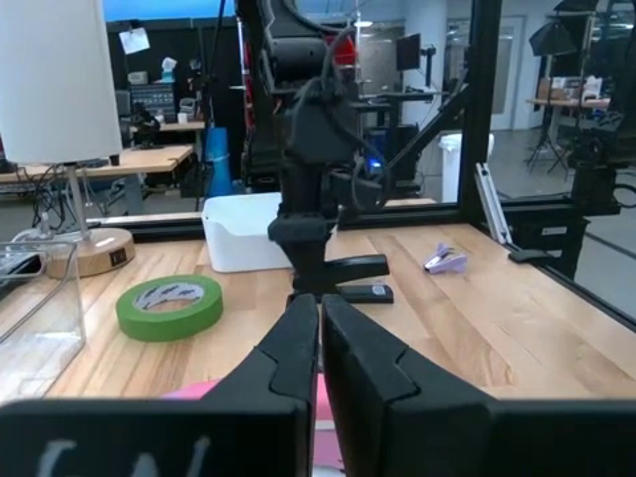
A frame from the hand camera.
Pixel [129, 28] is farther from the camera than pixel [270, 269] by 3808 mm.
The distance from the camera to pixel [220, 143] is 3812 mm.
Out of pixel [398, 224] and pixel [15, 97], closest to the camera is pixel [15, 97].
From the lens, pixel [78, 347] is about 426 mm away.
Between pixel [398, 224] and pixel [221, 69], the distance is 4037 mm.
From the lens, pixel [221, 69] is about 4286 mm away.
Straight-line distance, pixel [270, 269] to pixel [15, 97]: 401 mm.
